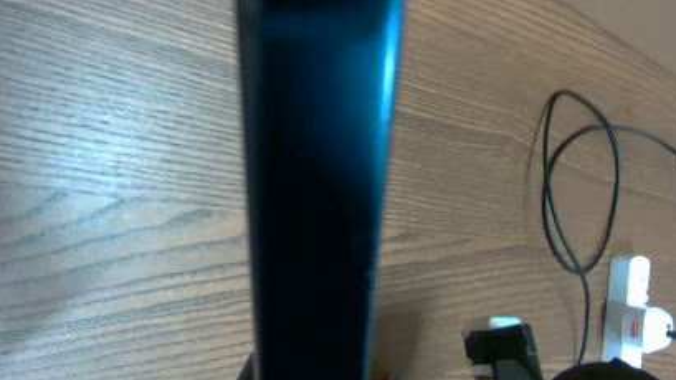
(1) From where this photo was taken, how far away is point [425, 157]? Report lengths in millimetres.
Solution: 447
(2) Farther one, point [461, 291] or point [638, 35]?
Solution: point [638, 35]
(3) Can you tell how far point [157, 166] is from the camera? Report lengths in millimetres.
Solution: 305
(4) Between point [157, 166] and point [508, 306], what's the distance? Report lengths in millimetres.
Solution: 374
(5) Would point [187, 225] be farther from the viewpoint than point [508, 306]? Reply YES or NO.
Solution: NO
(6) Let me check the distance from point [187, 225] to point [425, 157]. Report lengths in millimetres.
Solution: 212
